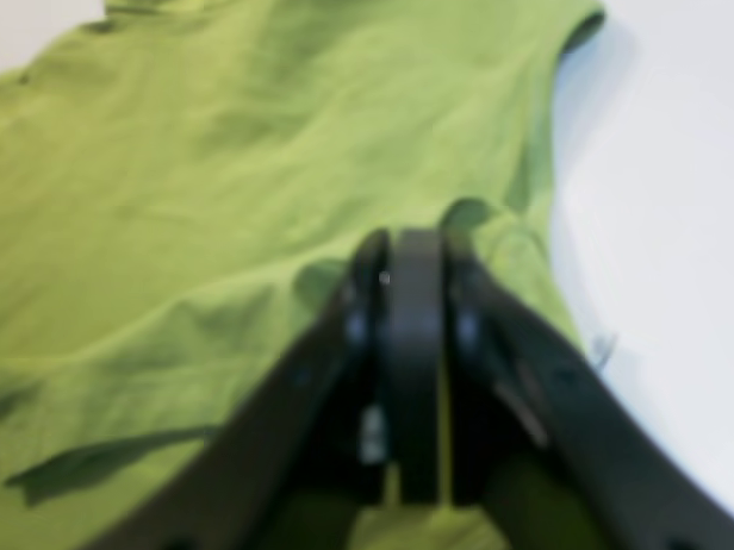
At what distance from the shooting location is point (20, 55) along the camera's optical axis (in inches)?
13.72

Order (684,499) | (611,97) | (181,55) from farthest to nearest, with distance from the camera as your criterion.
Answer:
(181,55)
(611,97)
(684,499)

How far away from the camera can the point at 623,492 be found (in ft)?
0.199

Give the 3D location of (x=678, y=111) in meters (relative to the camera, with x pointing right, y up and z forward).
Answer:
(0.099, 0.052, 0.203)

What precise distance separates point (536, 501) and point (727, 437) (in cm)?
11.3

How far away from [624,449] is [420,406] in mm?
31

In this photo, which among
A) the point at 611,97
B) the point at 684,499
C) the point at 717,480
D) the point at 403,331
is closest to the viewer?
the point at 684,499

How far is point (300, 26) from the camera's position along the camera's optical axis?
27.5 centimetres

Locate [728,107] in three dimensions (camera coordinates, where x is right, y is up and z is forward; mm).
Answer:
(113, 52, 197)

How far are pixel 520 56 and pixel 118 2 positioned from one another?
195mm

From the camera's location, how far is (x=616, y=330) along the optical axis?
183 mm

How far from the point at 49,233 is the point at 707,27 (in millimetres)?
262

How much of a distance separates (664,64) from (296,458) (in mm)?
197

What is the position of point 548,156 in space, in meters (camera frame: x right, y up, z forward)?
(0.060, 0.038, 0.212)

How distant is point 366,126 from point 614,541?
199mm

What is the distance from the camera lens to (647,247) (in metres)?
0.189

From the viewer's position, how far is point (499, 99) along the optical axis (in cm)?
22.7

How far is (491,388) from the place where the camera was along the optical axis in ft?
0.285

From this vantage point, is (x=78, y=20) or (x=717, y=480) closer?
(x=717, y=480)

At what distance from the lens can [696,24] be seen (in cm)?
21.3

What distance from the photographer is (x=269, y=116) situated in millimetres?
267

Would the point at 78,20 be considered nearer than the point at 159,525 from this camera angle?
No

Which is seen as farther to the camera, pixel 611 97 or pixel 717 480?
pixel 611 97
